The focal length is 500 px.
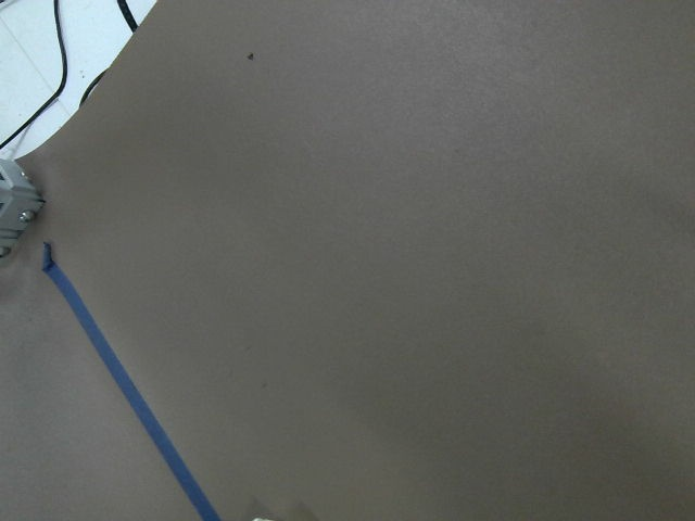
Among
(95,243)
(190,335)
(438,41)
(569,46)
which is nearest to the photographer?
(569,46)

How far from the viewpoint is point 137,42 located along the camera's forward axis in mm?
305

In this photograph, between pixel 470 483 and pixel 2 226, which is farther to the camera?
pixel 2 226

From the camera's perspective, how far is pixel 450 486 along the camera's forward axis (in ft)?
0.736

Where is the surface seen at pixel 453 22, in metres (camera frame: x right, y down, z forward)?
(0.048, -0.110, 0.233)

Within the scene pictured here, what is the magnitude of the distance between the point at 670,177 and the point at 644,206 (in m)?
0.014

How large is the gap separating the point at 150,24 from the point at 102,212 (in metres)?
0.117

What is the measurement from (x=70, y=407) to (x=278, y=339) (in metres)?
0.157

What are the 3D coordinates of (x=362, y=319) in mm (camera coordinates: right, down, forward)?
(6, 30, 244)

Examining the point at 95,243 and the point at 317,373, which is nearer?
the point at 317,373

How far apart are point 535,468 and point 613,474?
1.15 inches

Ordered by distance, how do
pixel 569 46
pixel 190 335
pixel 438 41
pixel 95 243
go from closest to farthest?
pixel 569 46, pixel 438 41, pixel 190 335, pixel 95 243

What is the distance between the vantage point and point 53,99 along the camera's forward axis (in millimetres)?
484

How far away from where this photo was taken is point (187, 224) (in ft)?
0.937

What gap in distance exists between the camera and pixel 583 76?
8.28 inches

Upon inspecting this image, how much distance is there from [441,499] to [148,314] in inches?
7.44

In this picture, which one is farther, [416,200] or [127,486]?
[127,486]

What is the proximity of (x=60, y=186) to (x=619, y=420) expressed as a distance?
335 mm

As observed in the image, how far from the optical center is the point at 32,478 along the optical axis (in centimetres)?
32.6

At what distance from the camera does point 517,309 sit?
0.217 metres

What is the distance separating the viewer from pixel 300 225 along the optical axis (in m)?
0.258

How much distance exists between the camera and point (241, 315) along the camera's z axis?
0.270 meters

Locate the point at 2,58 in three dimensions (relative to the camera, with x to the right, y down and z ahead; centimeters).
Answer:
(-35.8, -20.8, 51.6)
